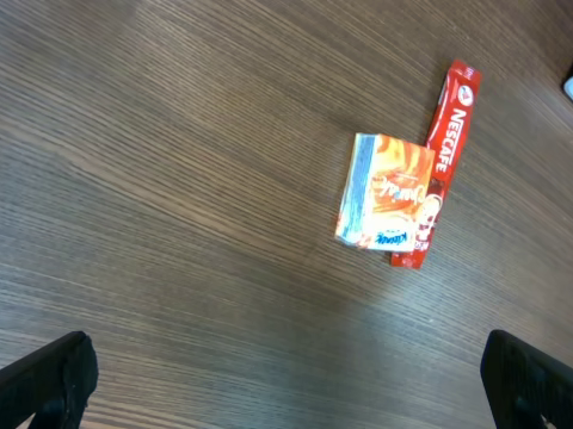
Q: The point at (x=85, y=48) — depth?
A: It's 7.9 inches away.
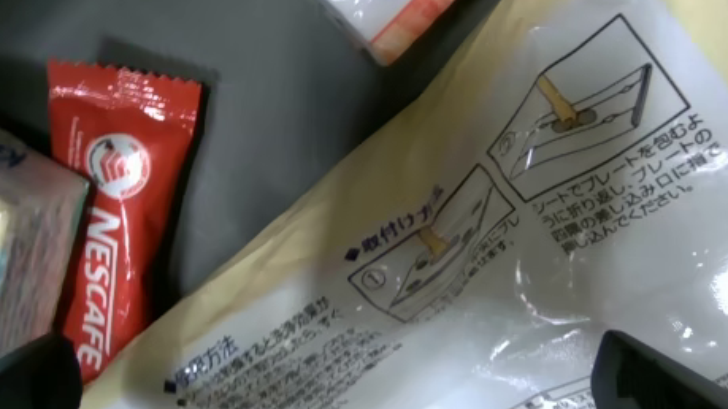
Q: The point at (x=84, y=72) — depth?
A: It's 4.4 inches away.
